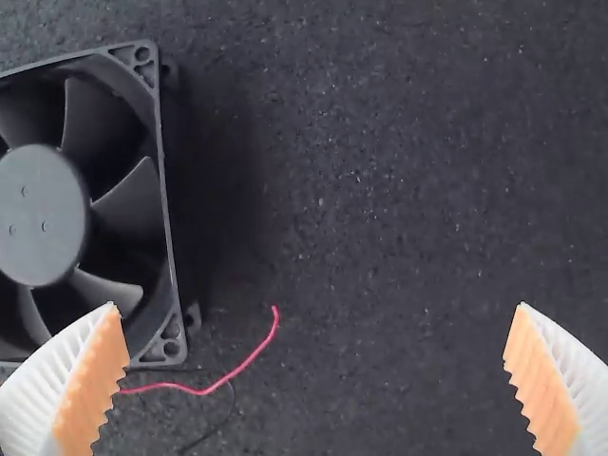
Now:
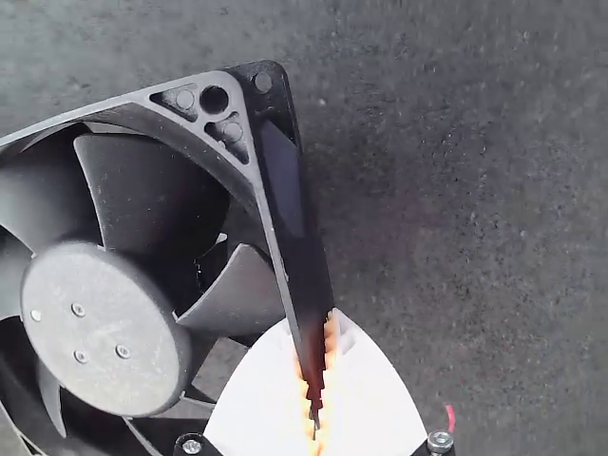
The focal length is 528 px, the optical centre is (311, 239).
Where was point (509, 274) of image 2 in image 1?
[314, 247]
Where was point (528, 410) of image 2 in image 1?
[373, 398]
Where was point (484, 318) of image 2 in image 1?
[297, 296]
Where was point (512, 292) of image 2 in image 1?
[321, 266]
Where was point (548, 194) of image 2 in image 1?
[342, 163]
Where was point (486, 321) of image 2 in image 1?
[300, 299]
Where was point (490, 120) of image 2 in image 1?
[274, 100]
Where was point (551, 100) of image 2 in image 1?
[334, 74]
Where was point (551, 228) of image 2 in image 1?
[351, 197]
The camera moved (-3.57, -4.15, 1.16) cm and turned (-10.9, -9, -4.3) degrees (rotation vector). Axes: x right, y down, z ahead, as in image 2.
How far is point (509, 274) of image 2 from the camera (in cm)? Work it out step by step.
Same point in image 1: (314, 247)
Lens distortion: too large to triangulate
Depth by eye ≈ 16.3 cm
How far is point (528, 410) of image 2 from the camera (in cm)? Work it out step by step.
Same point in image 1: (373, 398)
Lens distortion: too large to triangulate
Depth by eye ≈ 18.1 cm
